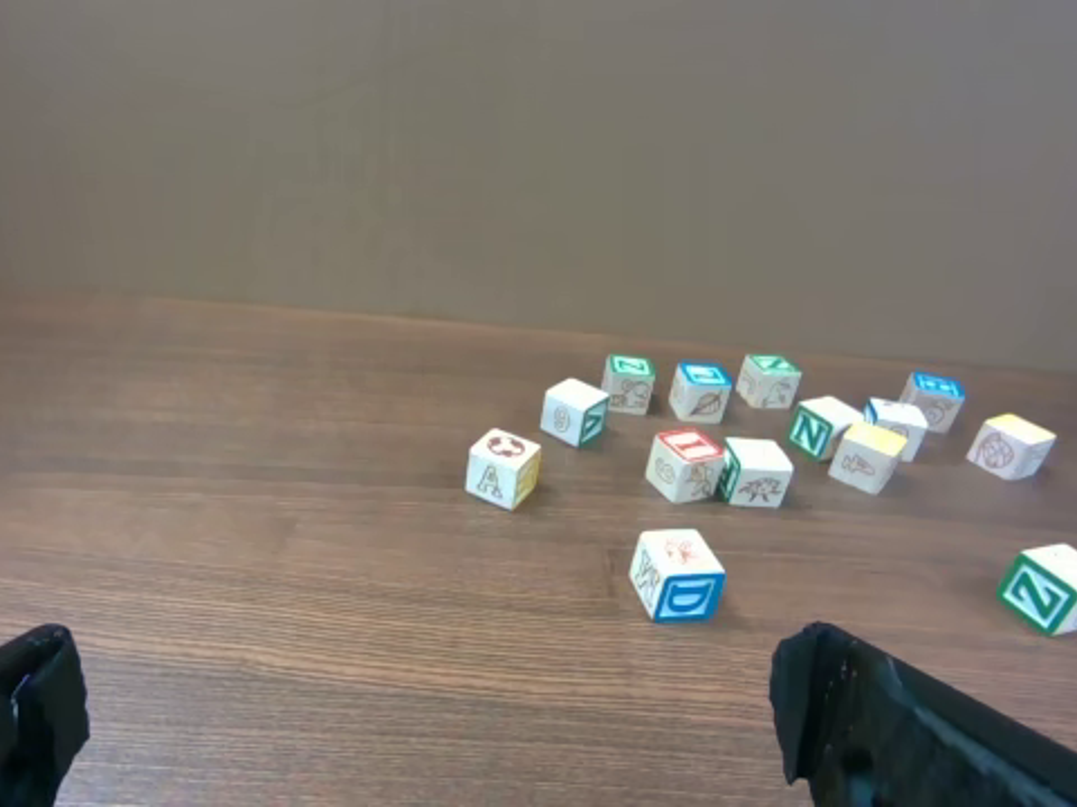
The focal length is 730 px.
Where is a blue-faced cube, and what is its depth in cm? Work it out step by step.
Pixel: (701, 388)
Endpoints: (672, 393), (728, 393)
Apparent size = 728 − 672 = 56 px
Physical size ≈ 3.7 cm
Distance from the camera = focal length × physical size / apparent size = 730 × 3.7 / 56 = 48.2 cm
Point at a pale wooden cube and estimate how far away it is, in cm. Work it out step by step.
Pixel: (1010, 449)
Endpoints: (998, 473), (1025, 419)
Apparent size = √((1025 − 998)² + (473 − 419)²) = 60 px
Physical size ≈ 4.0 cm
Distance from the camera = focal length × physical size / apparent size = 730 × 4.0 / 60 = 48.7 cm
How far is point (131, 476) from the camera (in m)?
0.40
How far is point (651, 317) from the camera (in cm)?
62.2
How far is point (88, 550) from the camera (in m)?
0.35
